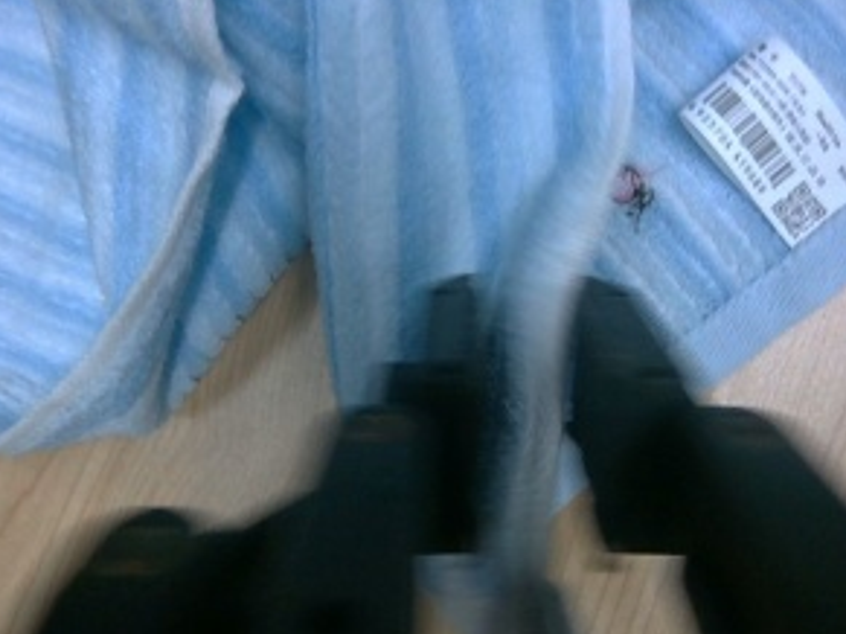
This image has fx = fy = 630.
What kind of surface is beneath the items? They are on a light tan surface with a wood-grain look.
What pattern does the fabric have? The fabric has stripes in lighter and darker shades of blue.
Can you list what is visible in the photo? There is blue striped fabric, a white label with a barcode, a small pink and dark mark on the fabric, a dark gripper, and a light wood-look surface.
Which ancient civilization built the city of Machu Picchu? Machu Picchu was built by the Inca civilization in the 15th century.
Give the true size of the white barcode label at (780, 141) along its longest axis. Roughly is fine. 0.04 meters
